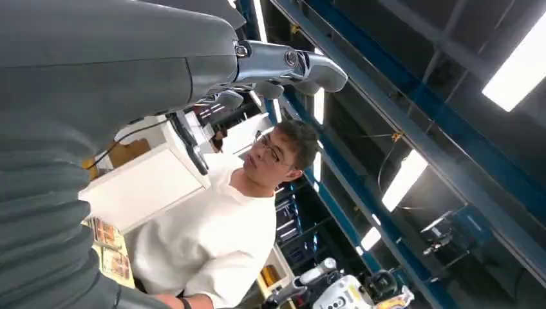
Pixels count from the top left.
Prompt: Which one is closer up, the point at 499,233 or the point at 129,163?
Response: point at 129,163

Prompt: How far are the point at 170,149 and the point at 129,163 from each other in centimetres?
Response: 8

Prompt: Which is farther away in this picture, the point at 366,287 or the point at 167,280?
Response: point at 366,287

